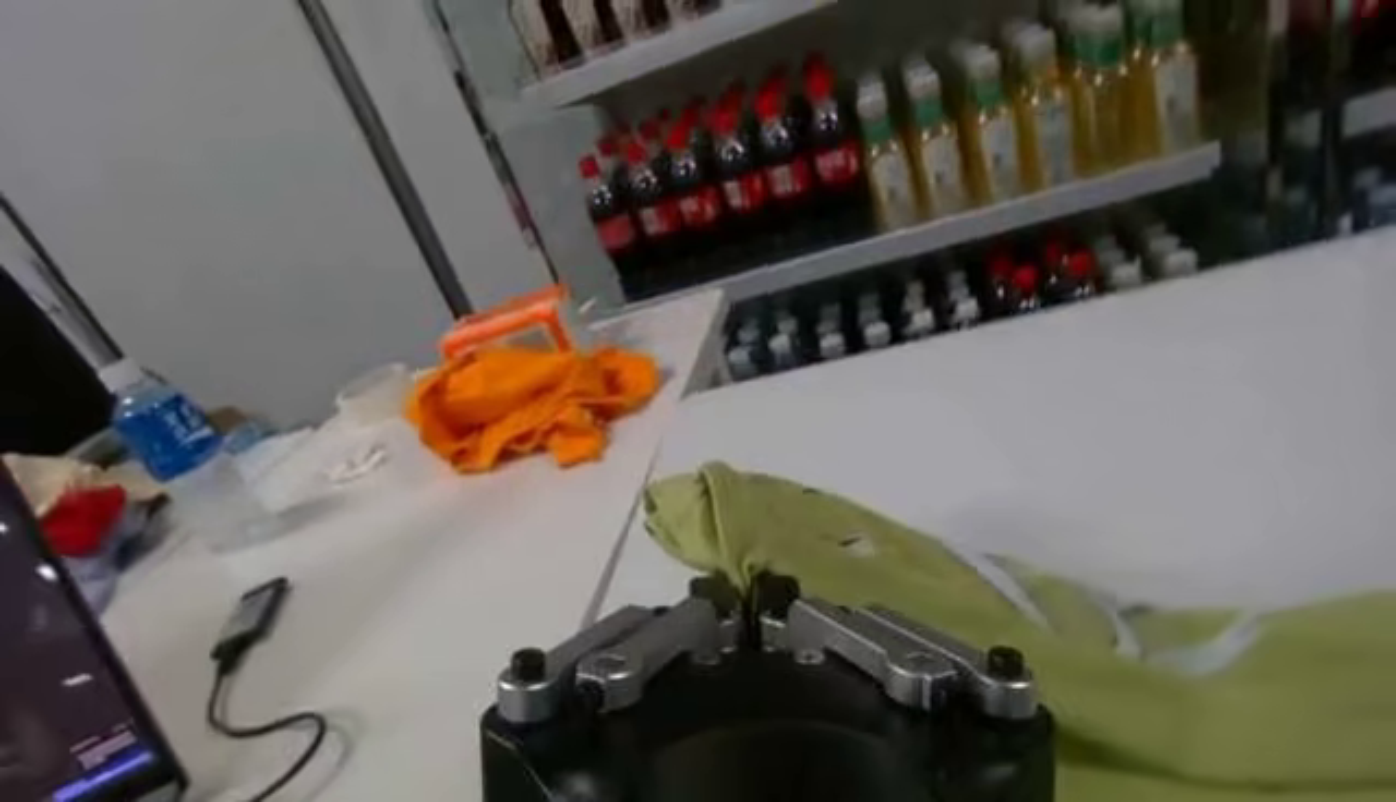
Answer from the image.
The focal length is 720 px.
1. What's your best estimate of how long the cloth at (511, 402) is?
236 mm or so.
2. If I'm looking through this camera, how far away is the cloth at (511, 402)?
710 mm, roughly.
